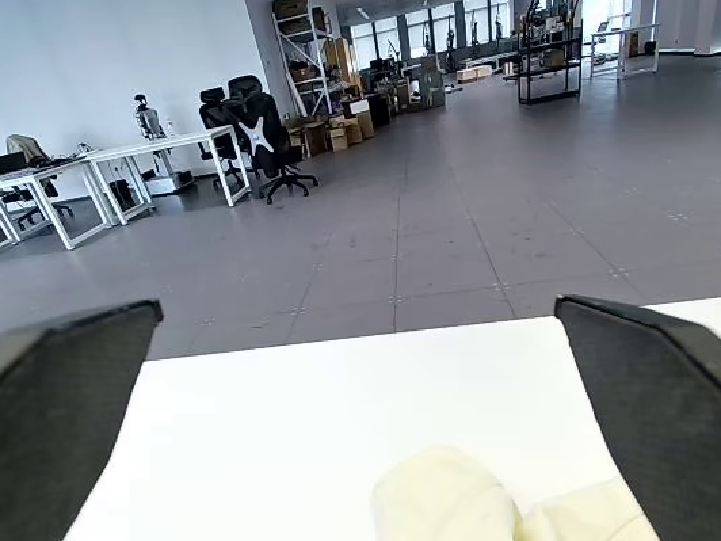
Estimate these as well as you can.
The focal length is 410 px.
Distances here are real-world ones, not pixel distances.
The straight-line distance between the spot at (632, 369) and the spot at (649, 334) is 8 mm.
Measured from the camera, the spot at (632, 369) is 67 mm away.
The spot at (664, 472) sits 59 mm from the camera.
